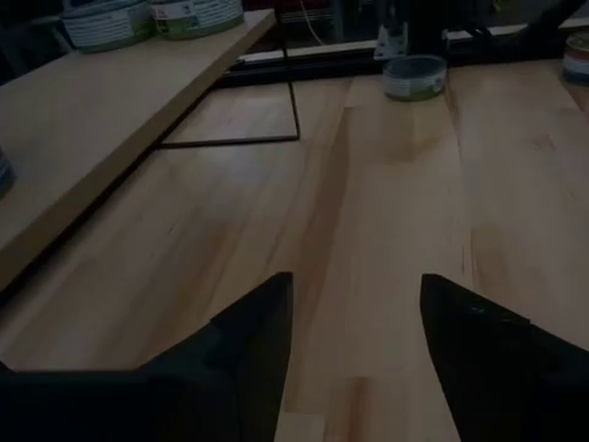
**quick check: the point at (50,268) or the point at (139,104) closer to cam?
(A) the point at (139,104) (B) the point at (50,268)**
A

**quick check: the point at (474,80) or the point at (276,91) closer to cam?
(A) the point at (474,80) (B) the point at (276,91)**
A

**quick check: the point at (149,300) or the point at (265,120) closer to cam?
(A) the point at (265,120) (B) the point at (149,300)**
B

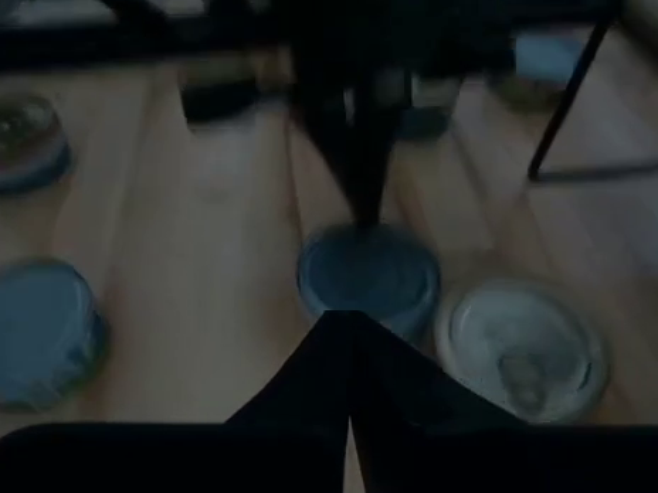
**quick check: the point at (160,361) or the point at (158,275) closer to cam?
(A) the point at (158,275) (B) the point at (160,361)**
B

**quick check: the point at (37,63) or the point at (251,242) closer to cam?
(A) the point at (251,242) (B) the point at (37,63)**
A

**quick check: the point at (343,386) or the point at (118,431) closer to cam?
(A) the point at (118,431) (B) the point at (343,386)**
A

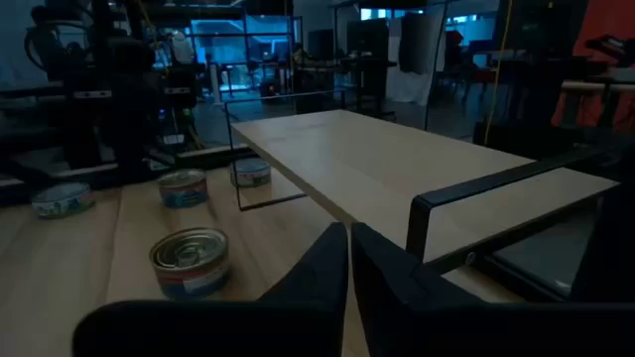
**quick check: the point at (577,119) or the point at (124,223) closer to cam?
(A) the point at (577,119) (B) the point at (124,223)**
B

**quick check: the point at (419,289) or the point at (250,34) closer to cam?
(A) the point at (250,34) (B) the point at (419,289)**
B

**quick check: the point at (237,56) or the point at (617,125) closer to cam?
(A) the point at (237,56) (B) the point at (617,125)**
B

